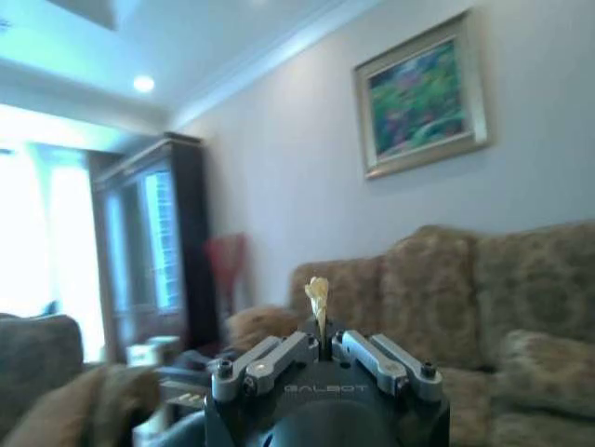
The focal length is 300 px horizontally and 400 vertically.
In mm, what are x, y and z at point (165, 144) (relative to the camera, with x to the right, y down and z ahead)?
(-1324, -620, 2957)

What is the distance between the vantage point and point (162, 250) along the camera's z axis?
3092 millimetres

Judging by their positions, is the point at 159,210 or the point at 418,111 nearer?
the point at 418,111

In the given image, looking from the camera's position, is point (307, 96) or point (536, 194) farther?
point (307, 96)

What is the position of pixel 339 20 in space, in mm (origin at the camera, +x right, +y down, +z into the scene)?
(312, -1230, 2370)

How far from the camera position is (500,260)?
1584 mm

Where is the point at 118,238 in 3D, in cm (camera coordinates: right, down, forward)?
(-224.6, 9.3, 369.7)

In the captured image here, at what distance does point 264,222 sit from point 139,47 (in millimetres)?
1603

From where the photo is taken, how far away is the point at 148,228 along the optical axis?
3.256 metres

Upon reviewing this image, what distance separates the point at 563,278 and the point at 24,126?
429.8 cm

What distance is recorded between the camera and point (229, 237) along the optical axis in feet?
9.854

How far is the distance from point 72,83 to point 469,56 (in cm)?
348.1

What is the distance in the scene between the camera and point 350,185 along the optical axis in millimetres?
2372

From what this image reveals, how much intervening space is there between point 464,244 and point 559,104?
2.566ft

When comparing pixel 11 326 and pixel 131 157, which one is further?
pixel 131 157

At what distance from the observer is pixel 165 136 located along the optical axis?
2945 millimetres

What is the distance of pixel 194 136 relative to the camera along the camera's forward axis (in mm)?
3397

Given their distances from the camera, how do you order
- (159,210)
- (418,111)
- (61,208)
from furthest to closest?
(61,208) > (159,210) > (418,111)

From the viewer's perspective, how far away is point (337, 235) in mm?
2439

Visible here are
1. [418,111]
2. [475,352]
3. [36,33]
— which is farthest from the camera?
[36,33]

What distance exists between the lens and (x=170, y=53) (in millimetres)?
2777

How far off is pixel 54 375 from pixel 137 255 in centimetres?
173.5

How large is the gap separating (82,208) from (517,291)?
450.3 centimetres
